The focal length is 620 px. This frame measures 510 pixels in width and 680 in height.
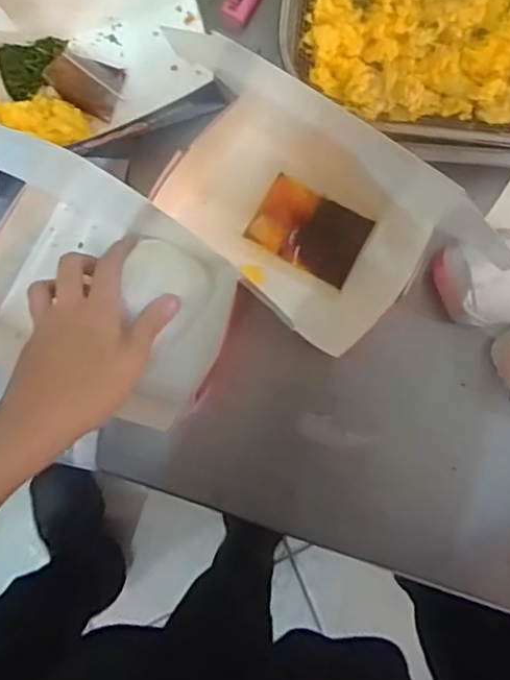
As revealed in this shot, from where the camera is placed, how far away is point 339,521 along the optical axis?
1.644ft

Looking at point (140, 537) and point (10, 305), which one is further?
point (140, 537)

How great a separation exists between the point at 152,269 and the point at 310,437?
175 mm

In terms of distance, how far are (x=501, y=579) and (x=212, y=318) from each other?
28.0 centimetres

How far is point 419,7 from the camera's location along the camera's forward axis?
0.457 meters

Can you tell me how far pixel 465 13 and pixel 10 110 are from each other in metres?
0.374

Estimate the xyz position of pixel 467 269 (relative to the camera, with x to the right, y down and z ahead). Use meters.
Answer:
(0.156, -0.053, 0.435)

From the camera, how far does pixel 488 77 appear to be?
44.7cm

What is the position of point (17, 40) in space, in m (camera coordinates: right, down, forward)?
(-0.198, -0.252, 0.493)

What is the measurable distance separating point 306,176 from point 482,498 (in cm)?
27.8

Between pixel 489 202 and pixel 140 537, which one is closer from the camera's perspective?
pixel 489 202

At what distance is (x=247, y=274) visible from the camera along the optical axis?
491 millimetres

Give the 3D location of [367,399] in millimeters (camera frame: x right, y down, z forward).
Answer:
(90, 40, 495)

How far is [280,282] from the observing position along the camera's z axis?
1.623 ft

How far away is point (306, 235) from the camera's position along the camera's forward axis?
1.621 ft

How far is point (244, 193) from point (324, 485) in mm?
233

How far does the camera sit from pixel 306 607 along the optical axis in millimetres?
1304

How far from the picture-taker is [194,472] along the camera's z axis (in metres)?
0.497

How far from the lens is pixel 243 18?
49.1cm

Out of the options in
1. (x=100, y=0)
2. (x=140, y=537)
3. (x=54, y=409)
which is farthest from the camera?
(x=140, y=537)

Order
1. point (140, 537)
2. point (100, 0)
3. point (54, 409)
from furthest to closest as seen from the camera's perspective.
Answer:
point (140, 537) → point (100, 0) → point (54, 409)

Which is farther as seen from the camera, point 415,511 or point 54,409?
point 415,511

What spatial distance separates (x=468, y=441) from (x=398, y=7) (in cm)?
35.1
